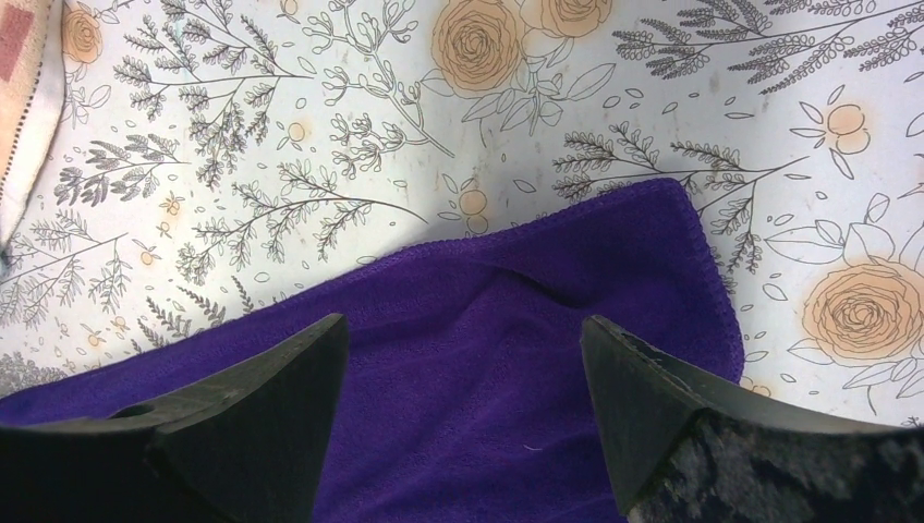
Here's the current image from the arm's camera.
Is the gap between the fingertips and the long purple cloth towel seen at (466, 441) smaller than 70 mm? No.
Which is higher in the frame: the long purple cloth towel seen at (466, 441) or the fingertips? The fingertips.
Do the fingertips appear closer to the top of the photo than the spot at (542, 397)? Yes.
